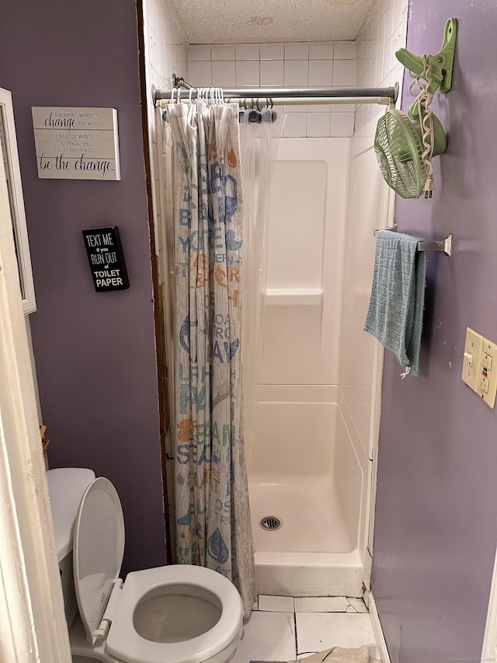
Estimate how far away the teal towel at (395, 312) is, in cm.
128.8
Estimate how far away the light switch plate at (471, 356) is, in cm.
97.6
